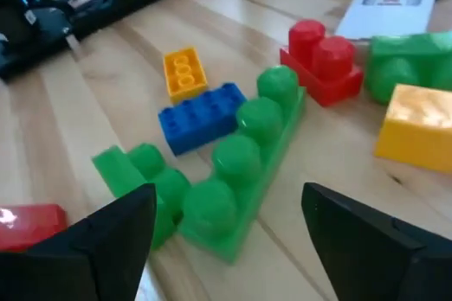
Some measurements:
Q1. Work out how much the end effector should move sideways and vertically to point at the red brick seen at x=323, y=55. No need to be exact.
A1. Right by 7cm and up by 5cm

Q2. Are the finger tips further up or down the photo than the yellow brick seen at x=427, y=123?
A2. Down

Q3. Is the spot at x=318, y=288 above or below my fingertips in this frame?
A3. Below

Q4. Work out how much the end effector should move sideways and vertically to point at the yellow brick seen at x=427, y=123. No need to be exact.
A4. Right by 10cm and up by 2cm

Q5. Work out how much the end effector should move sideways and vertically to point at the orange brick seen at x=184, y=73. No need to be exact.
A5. Left by 3cm and up by 3cm

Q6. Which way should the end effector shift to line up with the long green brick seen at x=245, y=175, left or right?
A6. Right

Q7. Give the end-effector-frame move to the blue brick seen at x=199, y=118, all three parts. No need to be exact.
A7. Left by 2cm, up by 1cm and forward by 9cm

